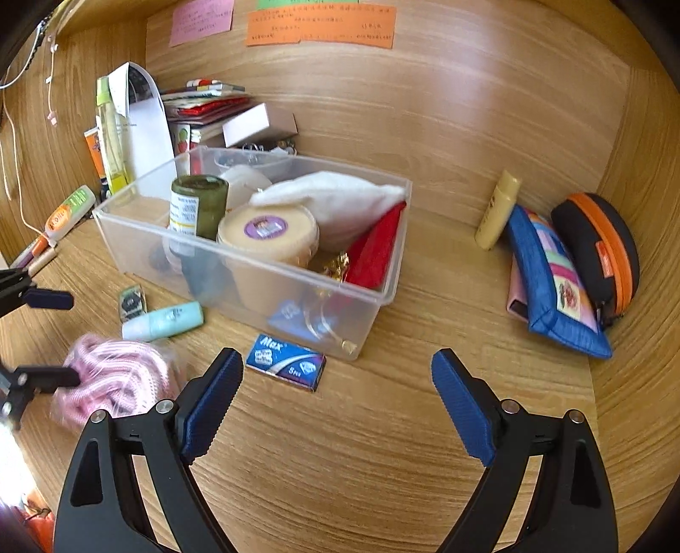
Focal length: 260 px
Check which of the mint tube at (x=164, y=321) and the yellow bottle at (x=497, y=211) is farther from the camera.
yellow bottle
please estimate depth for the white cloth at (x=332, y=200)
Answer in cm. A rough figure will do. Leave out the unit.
17
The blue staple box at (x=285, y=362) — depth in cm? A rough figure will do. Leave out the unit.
16
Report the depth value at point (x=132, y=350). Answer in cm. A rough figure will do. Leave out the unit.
13
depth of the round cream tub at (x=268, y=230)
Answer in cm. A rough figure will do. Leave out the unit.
16
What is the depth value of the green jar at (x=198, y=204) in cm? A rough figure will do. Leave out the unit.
14
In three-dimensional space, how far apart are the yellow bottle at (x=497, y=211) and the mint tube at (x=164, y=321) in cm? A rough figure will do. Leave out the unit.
35
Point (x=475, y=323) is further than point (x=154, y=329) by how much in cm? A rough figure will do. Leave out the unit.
5
